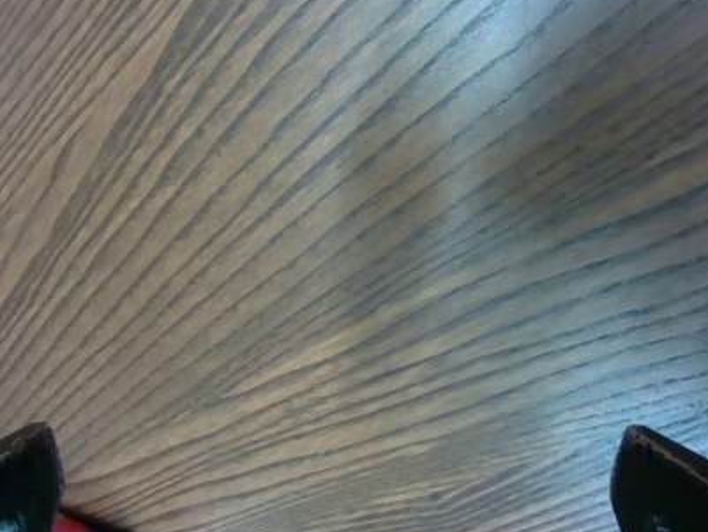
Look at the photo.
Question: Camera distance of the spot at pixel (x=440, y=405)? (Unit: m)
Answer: 0.206 meters from the camera.

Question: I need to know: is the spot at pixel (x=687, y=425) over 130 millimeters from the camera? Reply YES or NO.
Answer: YES

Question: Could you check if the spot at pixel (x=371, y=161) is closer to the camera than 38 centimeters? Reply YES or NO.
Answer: YES

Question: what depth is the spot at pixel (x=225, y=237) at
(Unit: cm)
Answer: It's 21.1 centimeters away.

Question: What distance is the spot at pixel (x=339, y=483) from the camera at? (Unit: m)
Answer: Close to 0.237 meters.

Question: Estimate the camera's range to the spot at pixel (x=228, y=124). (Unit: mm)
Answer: Depth: 193 millimeters.

